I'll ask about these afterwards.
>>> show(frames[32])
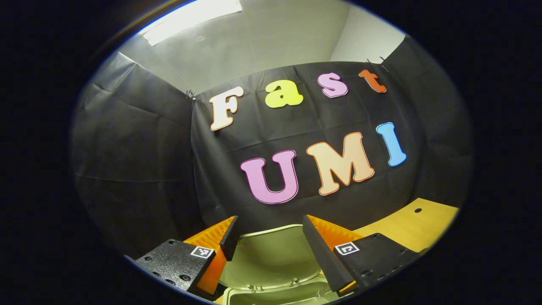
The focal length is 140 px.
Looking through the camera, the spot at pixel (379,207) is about 49.3 cm away.
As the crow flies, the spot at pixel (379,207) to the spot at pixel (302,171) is 51.1 cm.
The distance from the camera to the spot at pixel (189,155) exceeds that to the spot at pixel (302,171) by 9.4 cm.
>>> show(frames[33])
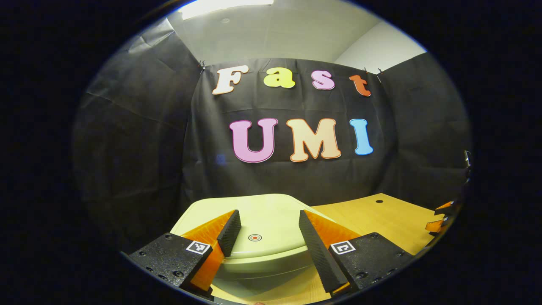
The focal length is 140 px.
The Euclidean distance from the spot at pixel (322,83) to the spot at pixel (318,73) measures 13.2 cm.
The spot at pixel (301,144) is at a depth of 74.9 cm.
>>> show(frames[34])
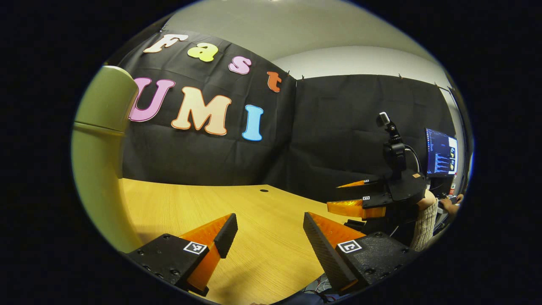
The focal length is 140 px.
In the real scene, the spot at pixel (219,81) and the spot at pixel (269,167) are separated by 77.8 cm, point to point.
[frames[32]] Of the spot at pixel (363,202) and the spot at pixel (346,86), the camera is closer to the spot at pixel (363,202).
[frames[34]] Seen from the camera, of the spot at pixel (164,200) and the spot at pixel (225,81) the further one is the spot at pixel (225,81).
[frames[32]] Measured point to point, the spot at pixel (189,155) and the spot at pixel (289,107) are 66.4 cm apart.
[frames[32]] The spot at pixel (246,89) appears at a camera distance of 80.0 cm.
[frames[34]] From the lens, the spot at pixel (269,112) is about 98.5 cm away.
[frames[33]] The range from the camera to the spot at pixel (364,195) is 72.1 cm.
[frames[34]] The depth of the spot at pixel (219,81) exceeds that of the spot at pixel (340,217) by 27.2 cm.
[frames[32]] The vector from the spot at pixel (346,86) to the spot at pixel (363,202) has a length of 78.5 cm.
